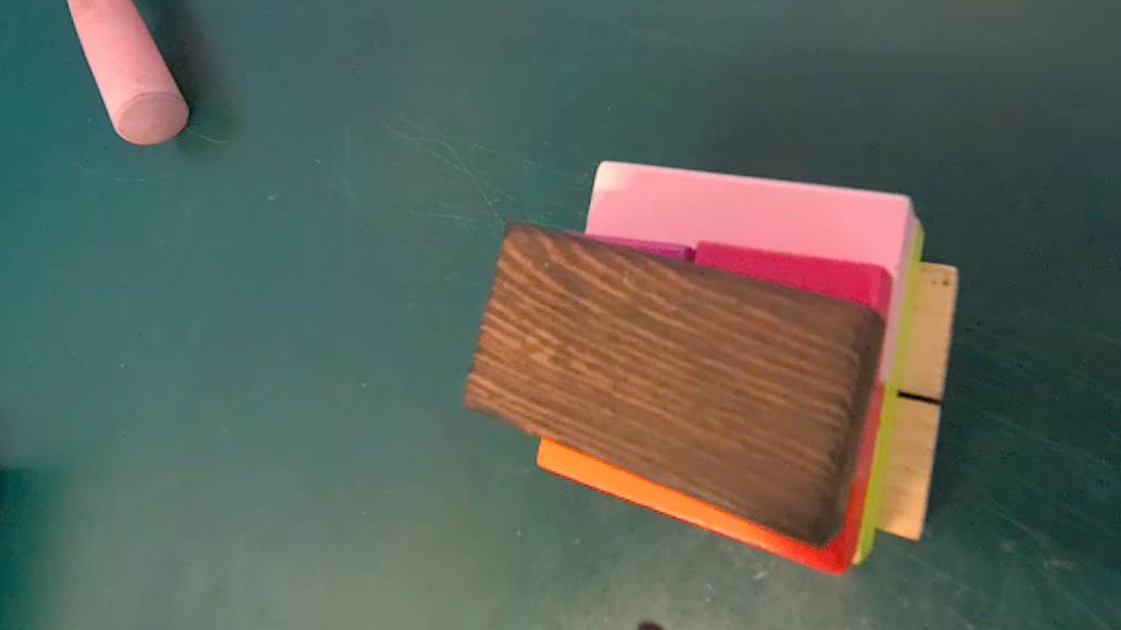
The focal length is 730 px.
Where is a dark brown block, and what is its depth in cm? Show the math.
Position in the image: (697, 373)
Edges: (480, 335), (861, 431)
Apparent size = √((861 - 480)² + (431 - 335)²) = 393 px
Physical size ≈ 5.9 cm
Distance = focal length · physical size / apparent size = 730 · 5.9 / 393 = 11.0 cm
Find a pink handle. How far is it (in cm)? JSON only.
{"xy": [147, 110], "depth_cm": 27.2}
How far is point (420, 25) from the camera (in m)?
0.242
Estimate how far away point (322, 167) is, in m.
0.252
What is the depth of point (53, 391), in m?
0.302
